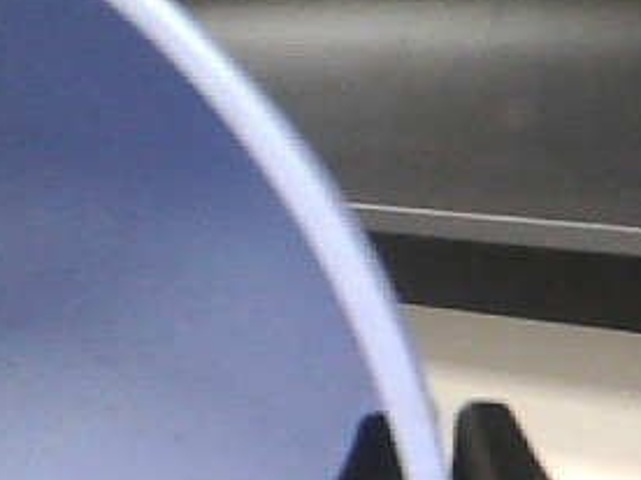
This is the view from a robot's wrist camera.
How far is it from the surface at (52, 68) over to the surface at (323, 416)?
[A] 5.2 centimetres
[B] 11.0 centimetres
Answer:
A
Give the depth of the surface at (481, 161) relative to the camera.
[A] 49.3 centimetres
[B] 29.0 centimetres
Answer:
B
Guess how far the surface at (428, 355) is from the lens.
[A] 19.8 centimetres
[B] 35.8 centimetres
Answer:
B
Depth-wise, which is further back, the surface at (52, 68) or the surface at (419, 93)?
[A] the surface at (52, 68)
[B] the surface at (419, 93)
Answer:
B
What is the distance between the camera and the surface at (319, 12)?
[A] 13.7 centimetres
[B] 51.5 centimetres
[C] 33.1 centimetres
[D] 21.3 centimetres
Answer:
C
is the surface at (323, 416) nearer to camera compared to the surface at (605, 444)
[A] Yes
[B] No
Answer:
A
